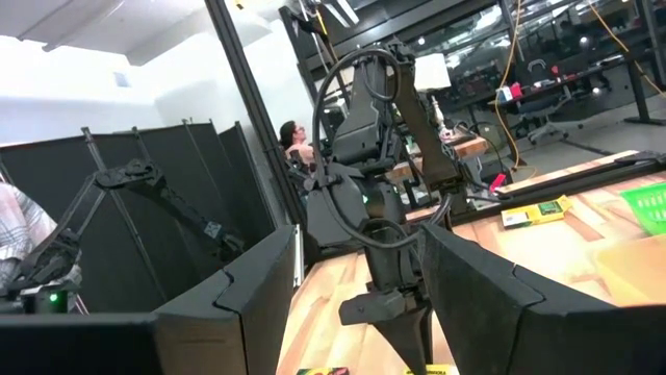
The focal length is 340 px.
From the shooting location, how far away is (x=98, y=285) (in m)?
2.02

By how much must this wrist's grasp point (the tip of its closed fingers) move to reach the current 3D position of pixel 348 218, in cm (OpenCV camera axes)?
(0.3, 0.8, 19.1)

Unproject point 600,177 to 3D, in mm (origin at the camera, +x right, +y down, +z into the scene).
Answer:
(521, -21, 651)

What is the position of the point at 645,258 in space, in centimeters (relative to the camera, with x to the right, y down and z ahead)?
(30.8, 6.9, 33.0)

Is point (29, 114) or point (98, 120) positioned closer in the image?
point (29, 114)

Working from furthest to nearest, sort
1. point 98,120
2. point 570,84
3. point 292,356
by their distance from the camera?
1. point 570,84
2. point 98,120
3. point 292,356

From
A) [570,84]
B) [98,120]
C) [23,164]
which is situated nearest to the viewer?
[23,164]

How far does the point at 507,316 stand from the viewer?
0.07m

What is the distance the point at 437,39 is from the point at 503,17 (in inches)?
27.91

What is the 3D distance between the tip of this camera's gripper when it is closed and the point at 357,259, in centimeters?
65.4

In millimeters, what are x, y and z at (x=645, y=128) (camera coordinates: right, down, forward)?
(2936, -559, 3146)

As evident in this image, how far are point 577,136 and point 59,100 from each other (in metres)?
5.15

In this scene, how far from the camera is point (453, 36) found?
152.74 inches

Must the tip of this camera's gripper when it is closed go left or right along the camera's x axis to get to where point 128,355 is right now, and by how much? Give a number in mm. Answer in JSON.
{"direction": "left", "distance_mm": 33}

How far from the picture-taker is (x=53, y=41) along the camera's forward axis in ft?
9.93

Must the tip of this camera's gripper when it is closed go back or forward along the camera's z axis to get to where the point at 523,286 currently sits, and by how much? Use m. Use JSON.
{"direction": "back", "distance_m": 0.042}

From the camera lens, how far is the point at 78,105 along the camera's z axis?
3069 millimetres

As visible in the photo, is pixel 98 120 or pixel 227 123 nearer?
pixel 98 120

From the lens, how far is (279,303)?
8.5 centimetres

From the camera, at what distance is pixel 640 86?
11.471ft

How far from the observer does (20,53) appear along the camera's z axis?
9.226ft

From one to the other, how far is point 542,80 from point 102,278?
4.33 meters

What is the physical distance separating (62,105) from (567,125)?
200.96 inches

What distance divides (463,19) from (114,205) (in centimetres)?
391.9

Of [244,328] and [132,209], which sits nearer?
[244,328]

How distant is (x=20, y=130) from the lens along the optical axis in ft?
8.48

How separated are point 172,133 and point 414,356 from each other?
10.482ft
